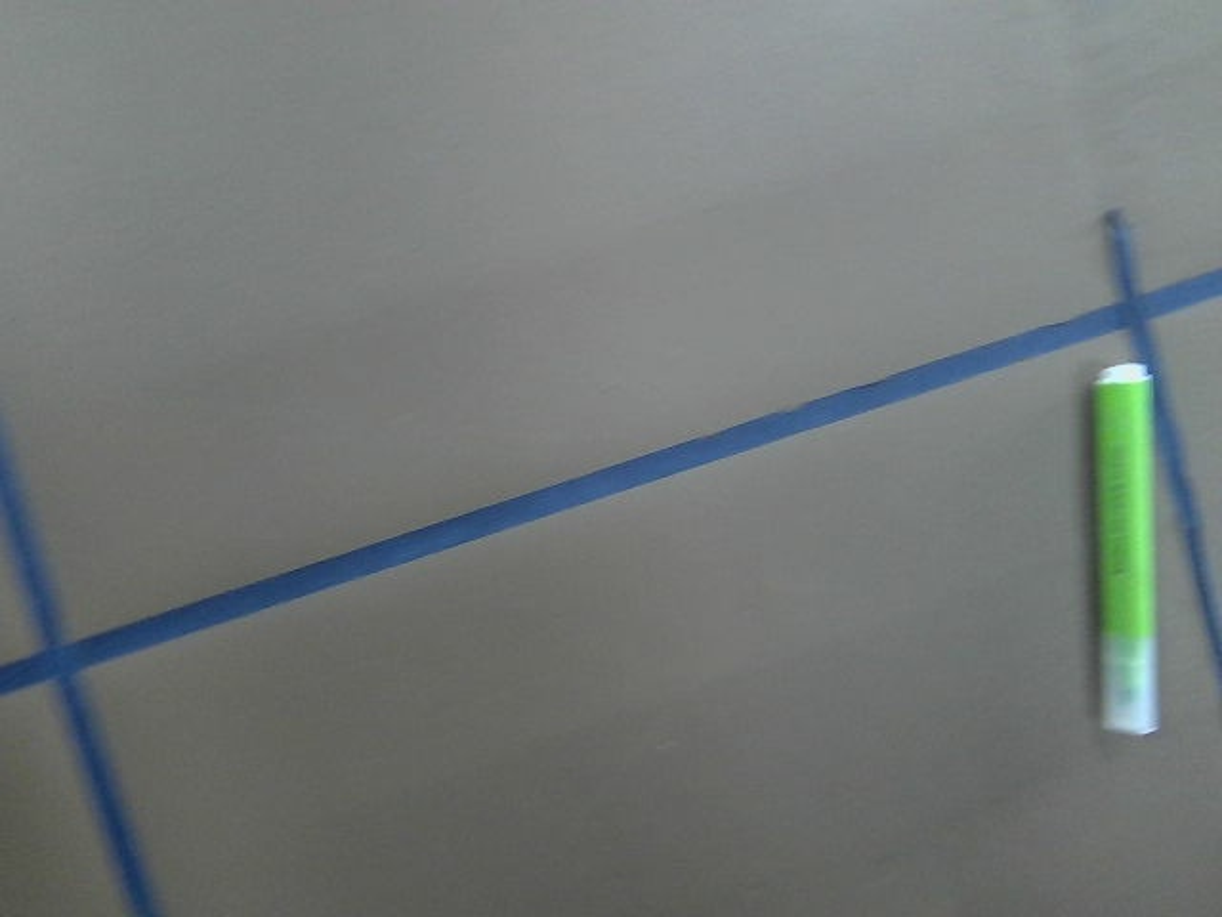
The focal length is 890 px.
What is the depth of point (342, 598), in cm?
31.4
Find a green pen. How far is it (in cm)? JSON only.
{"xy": [1125, 551], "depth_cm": 33.2}
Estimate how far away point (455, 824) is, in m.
0.320
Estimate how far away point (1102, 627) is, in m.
0.337
